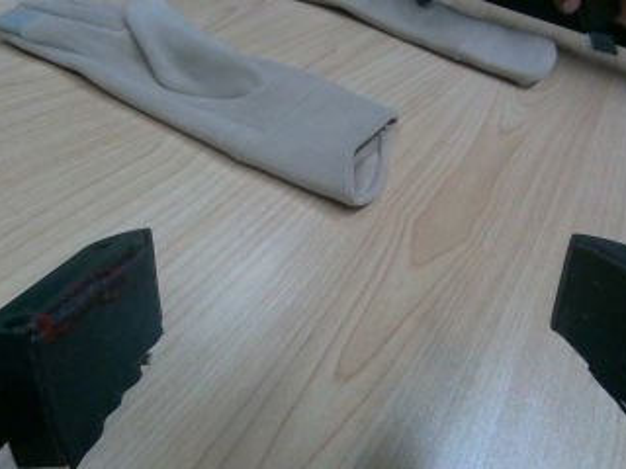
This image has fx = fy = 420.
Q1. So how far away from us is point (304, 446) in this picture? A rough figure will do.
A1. Around 116 mm

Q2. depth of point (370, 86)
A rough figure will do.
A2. Around 267 mm

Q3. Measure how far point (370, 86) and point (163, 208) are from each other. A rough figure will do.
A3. Around 159 mm

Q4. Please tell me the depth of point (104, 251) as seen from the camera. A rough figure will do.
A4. Around 77 mm

